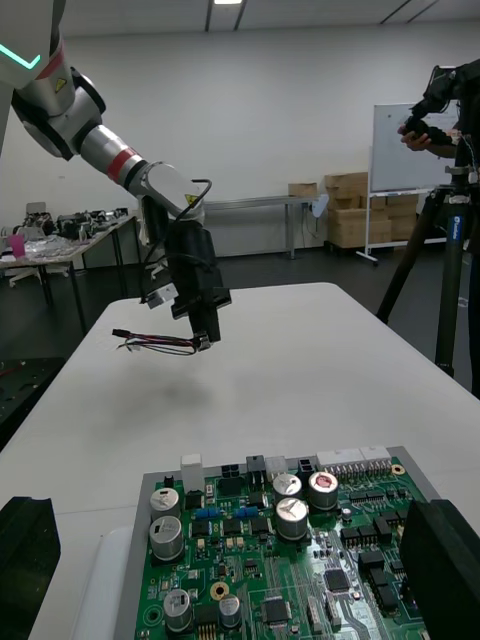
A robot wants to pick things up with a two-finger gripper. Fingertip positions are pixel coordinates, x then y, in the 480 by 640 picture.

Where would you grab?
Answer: [[132, 555], [202, 534]]

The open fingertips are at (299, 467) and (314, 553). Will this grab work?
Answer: No

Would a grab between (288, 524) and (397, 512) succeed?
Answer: No

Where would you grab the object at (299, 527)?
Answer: [[277, 559], [321, 468]]

